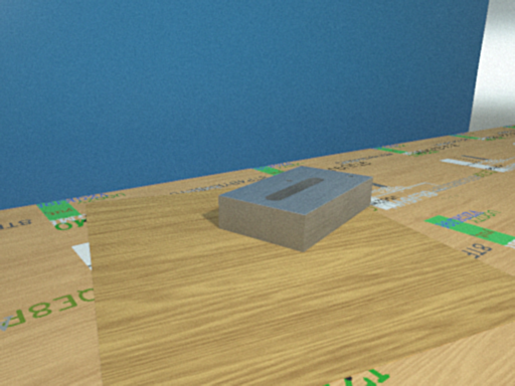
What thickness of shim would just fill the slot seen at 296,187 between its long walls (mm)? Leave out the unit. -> 17
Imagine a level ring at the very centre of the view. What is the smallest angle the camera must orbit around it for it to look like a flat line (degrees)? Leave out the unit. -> 17
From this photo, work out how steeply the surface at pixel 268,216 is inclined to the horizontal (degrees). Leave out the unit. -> 90
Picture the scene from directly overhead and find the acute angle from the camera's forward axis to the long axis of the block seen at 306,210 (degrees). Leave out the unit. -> 35
